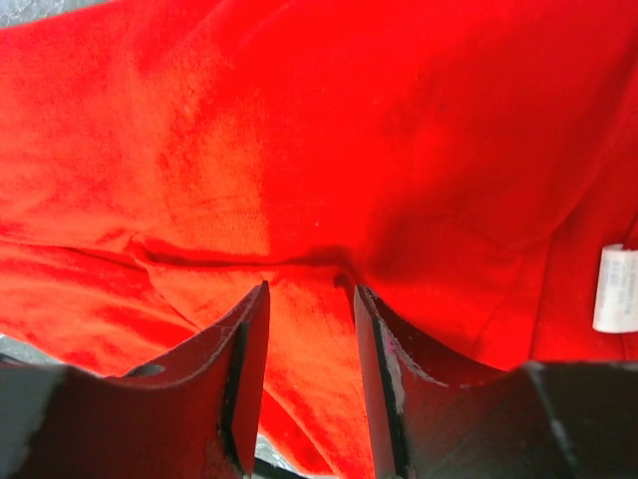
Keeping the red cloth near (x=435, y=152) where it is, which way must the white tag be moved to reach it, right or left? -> left
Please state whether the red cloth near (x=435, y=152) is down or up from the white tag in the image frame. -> up
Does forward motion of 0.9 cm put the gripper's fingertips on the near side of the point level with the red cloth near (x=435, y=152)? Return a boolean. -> true
